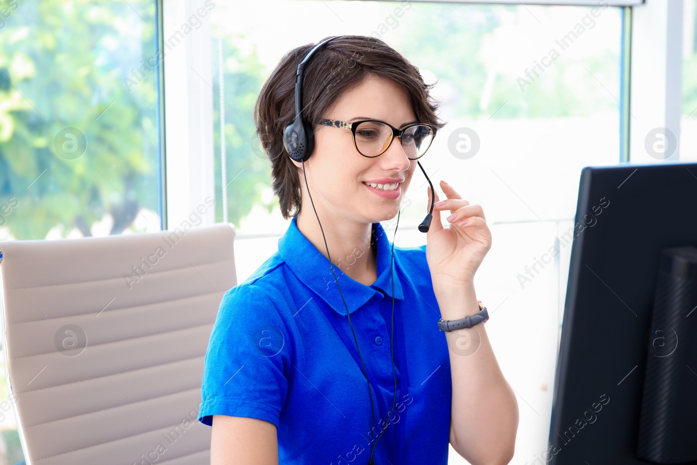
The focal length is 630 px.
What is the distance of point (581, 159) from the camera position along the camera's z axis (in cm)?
260

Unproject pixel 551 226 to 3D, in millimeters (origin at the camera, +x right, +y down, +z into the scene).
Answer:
(833, -26, 2568)

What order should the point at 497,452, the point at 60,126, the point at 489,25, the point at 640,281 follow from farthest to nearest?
the point at 489,25 > the point at 60,126 > the point at 497,452 > the point at 640,281

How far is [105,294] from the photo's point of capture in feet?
4.17

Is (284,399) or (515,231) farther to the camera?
(515,231)

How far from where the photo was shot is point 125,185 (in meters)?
2.11

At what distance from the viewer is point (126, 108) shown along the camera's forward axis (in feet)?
6.77

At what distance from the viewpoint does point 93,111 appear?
2014mm

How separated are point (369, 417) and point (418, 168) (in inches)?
58.3

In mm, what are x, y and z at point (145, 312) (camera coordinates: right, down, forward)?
(-424, 167, 1332)

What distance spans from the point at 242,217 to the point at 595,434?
1775 mm

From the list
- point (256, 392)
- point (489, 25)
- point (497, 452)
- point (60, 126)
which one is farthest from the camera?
point (489, 25)

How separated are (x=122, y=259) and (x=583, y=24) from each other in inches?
79.5

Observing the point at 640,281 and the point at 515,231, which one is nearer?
the point at 640,281

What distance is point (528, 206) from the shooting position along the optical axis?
2.53 meters

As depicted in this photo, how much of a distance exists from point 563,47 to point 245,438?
2.11m

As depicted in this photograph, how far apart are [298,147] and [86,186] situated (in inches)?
47.9

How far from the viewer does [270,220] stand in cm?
226

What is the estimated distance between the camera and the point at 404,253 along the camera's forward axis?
131 cm

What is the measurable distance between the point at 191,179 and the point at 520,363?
5.12 feet

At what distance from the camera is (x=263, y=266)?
44.7 inches

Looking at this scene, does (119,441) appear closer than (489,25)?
Yes

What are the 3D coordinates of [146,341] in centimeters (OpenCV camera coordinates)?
(-42, 23, 134)
